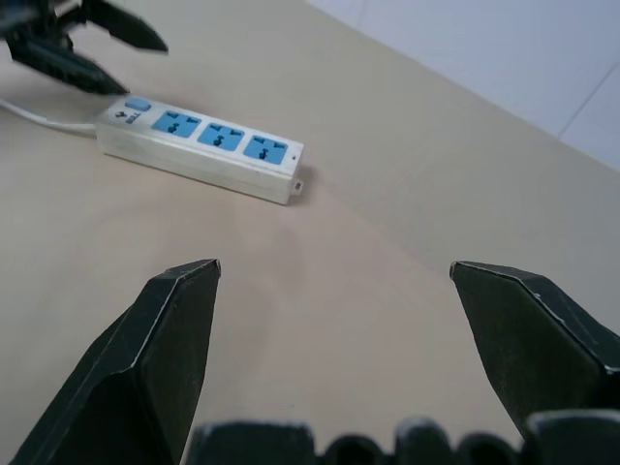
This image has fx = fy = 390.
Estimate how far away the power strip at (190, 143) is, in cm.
32.0
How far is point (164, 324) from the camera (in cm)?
6.6
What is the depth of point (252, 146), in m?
0.337
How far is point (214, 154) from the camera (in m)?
0.319
